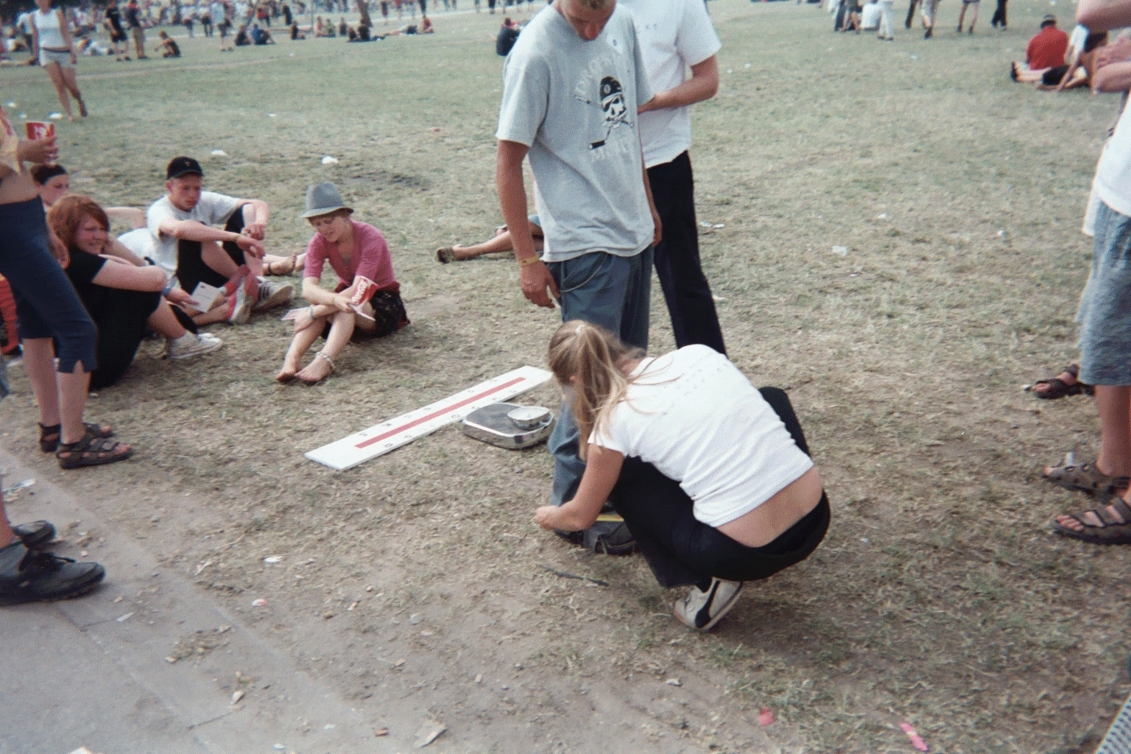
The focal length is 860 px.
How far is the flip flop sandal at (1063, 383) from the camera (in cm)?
387.1
